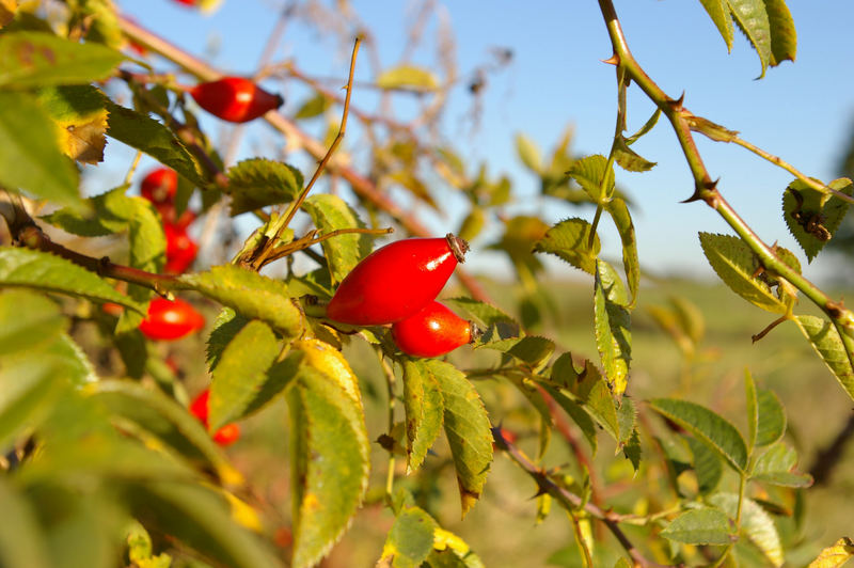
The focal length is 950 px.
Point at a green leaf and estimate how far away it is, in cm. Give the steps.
Pixel: (464, 430)
Opposite edges: (447, 363), (478, 498)
Size in pixels = √((478 − 447)² + (498 − 363)²) = 139 px
Physical size ≈ 2.1 cm
Depth = focal length × physical size ÷ size in pixels = 950 × 2.1 ÷ 139 = 14.4 cm
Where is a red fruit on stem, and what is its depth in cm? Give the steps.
Pixel: (396, 281)
Opposite edges: (329, 316), (465, 242)
Size in pixels = √((465 − 329)² + (316 − 242)²) = 155 px
Physical size ≈ 2.2 cm
Depth = focal length × physical size ÷ size in pixels = 950 × 2.2 ÷ 155 = 13.5 cm
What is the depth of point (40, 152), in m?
0.095
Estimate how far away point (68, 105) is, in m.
0.144
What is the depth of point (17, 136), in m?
0.095
